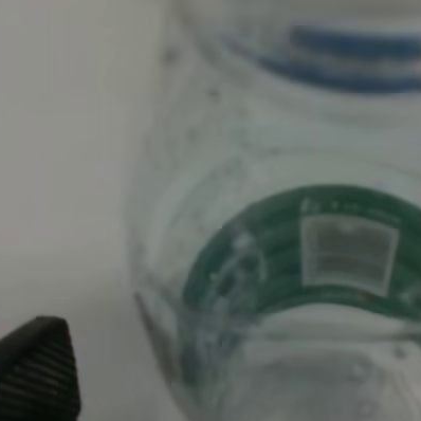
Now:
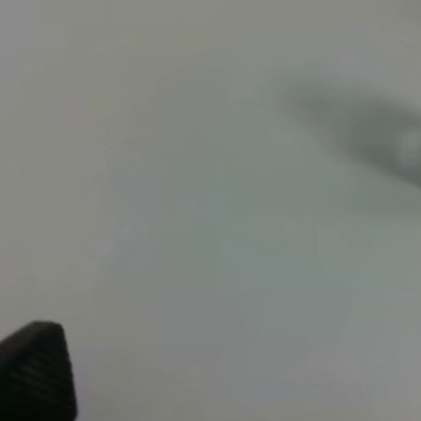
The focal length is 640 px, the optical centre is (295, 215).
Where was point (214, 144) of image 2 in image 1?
out of view
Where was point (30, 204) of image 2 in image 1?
out of view
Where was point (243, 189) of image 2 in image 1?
out of view
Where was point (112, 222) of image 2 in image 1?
out of view
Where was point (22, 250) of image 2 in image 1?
out of view
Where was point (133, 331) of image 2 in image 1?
out of view
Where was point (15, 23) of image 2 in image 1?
out of view
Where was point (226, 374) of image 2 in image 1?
out of view
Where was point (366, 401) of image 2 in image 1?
out of view
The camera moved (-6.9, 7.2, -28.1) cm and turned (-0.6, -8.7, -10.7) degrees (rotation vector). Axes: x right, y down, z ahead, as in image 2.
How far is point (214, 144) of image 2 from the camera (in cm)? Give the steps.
Same point in image 1: out of view, so can't triangulate
Depth by eye ≈ 45.8 cm
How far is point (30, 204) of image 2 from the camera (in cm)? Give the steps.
Same point in image 1: out of view, so can't triangulate
Depth by eye ≈ 42.1 cm
